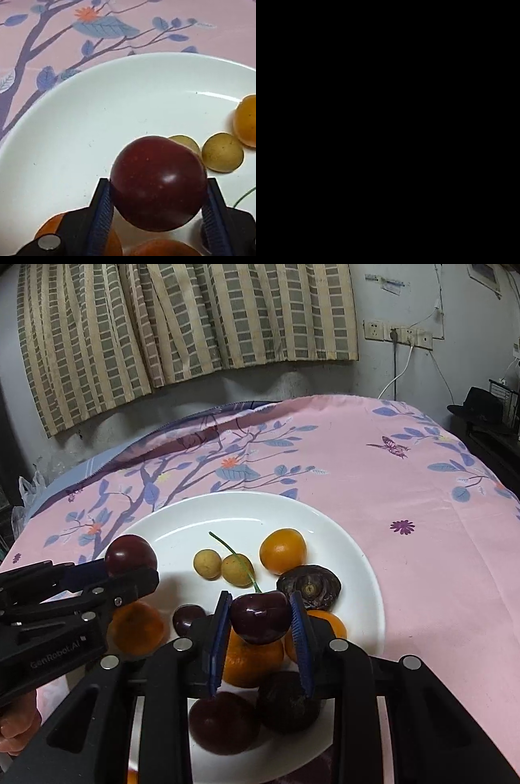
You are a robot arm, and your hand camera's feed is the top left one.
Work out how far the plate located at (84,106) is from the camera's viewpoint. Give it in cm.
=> 19.4 centimeters
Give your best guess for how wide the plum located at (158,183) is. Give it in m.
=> 0.037 meters
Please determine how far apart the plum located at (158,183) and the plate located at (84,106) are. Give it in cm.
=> 11.1 centimeters
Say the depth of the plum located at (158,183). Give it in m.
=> 0.099 meters
